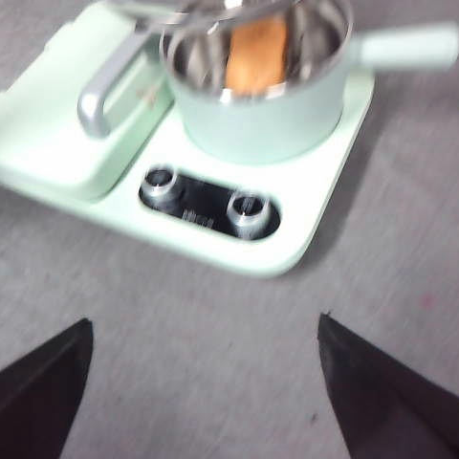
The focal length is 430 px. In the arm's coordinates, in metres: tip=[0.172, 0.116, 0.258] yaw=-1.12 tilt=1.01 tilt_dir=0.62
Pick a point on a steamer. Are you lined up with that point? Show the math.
Steamer: at (259, 124)
Spot straight below the gripper: (285, 456)
Gap right in the picture ≈ 0.012 m (measured parallel to the ground, though from here the point appears left of the landing spot)
Gap up in the picture ≈ 0.217 m
Picture right, in the arm's axes = (cos(yaw), sin(yaw)) = (cos(-1.12), sin(-1.12)) = (0.436, -0.900)
Picture up, in the arm's axes = (-sin(yaw), cos(yaw)) = (0.900, 0.436)
Move = gap right × picture right + gap up × picture up = 0.012 × (0.436, -0.900) + 0.217 × (0.900, 0.436) = (0.201, 0.084) m
Target = tip + move = (0.172, 0.116) + (0.201, 0.084) = (0.373, 0.200) m
Distance to move = √(0.201² + 0.084²) = 0.218 m
Lined up (within 0.02 m)? 0.218 ≥ 0.02, so no
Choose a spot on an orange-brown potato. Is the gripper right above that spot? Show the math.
Orange-brown potato: at (257, 53)
Spot straight below the gripper: (285, 456)
Gap right in the picture ≈ 0.018 m (measured parallel to the ground, though from here the point appears left of the landing spot)
Gap up in the picture ≈ 0.268 m
Picture right, in the arm's axes = (cos(yaw), sin(yaw)) = (cos(-1.12), sin(-1.12)) = (0.436, -0.900)
Picture up, in the arm's axes = (-sin(yaw), cos(yaw)) = (0.900, 0.436)
Move = gap right × picture right + gap up × picture up = 0.018 × (0.436, -0.900) + 0.268 × (0.900, 0.436) = (0.249, 0.101) m
Target = tip + move = (0.172, 0.116) + (0.249, 0.101) = (0.421, 0.217) m
Distance to move = √(0.249² + 0.101²) = 0.269 m
Lined up (within 0.02 m)? 0.269 ≥ 0.02, so no
